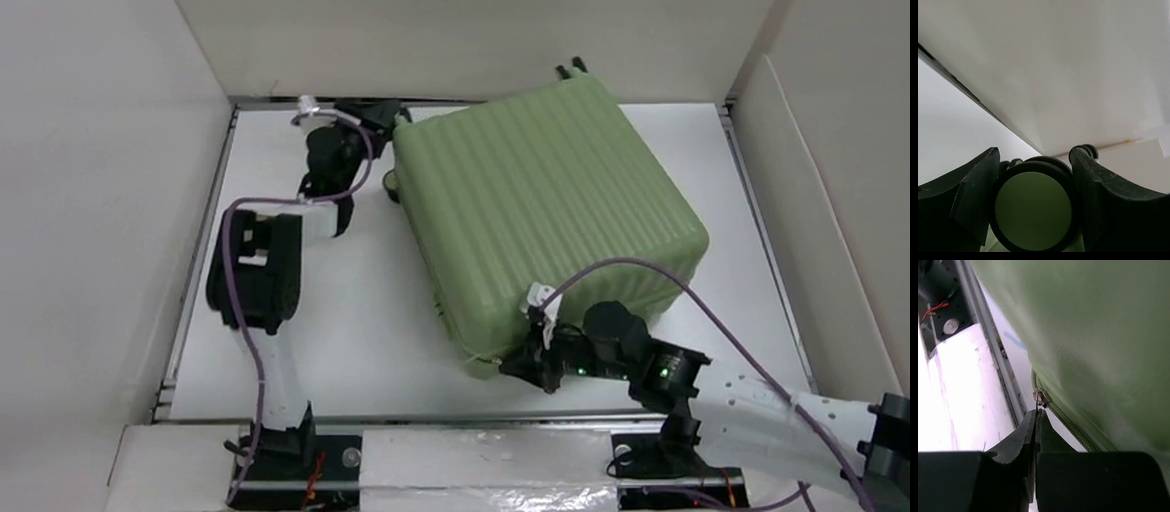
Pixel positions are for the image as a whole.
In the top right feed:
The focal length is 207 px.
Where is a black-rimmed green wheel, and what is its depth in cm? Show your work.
Position in the image: (1033, 210)
Opposite edges: (989, 204), (1078, 204)
Span in pixels = 1078 - 989 = 89 px
Real span: about 4.8 cm
Depth = focal length * real span / span in pixels = 207 * 4.8 / 89 = 11.2 cm
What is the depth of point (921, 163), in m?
0.27
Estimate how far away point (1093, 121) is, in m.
0.62
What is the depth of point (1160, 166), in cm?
76.4
